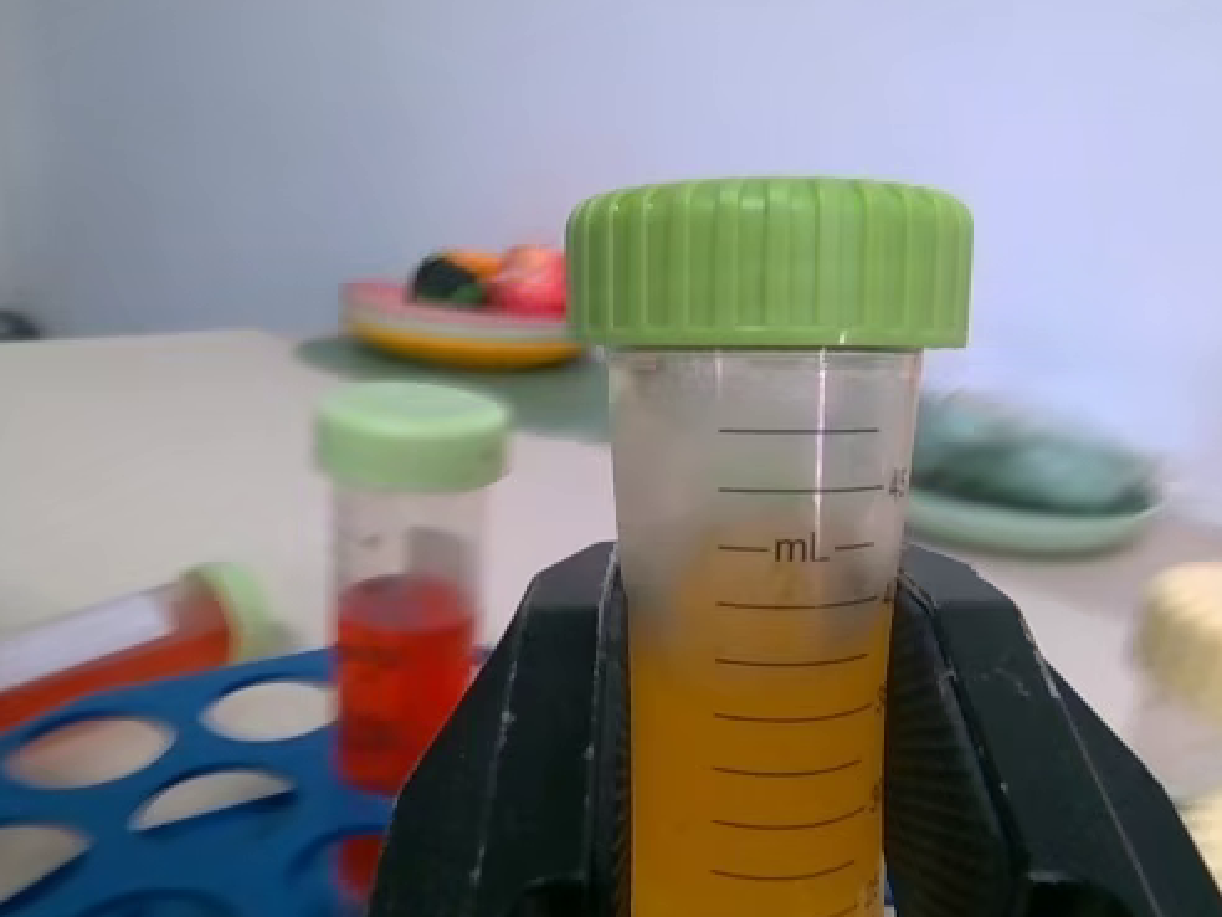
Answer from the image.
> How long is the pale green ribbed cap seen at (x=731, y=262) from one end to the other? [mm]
32 mm
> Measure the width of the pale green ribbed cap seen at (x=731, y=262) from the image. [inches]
0.5 in
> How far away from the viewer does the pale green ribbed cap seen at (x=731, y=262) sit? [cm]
7.2 cm
